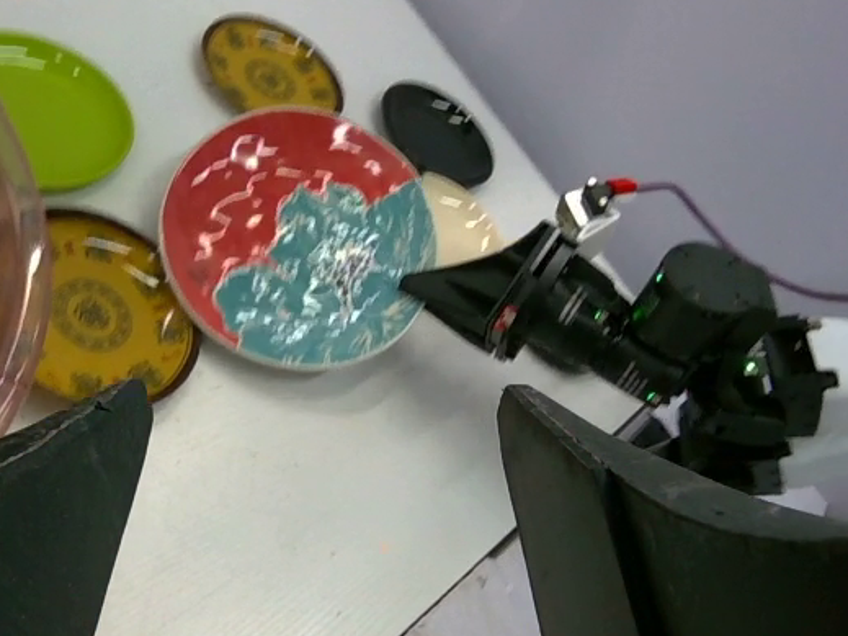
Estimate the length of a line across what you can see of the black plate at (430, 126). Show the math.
Actual span ≈ 14.7 cm
Edges: (392, 86), (481, 182)
Span in the image = √((481 - 392)² + (182 - 86)²) = 131 px
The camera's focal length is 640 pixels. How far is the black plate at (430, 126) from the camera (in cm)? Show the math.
Depth = focal length · actual span / span in the image = 640 · 14.7 / 131 = 71.8 cm
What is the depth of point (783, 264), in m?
0.71
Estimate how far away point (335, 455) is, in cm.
47.7
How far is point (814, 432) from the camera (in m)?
0.43
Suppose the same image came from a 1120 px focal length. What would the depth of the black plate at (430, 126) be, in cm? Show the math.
Depth = focal length · actual span / span in the image = 1120 · 14.7 / 131 = 125.7 cm
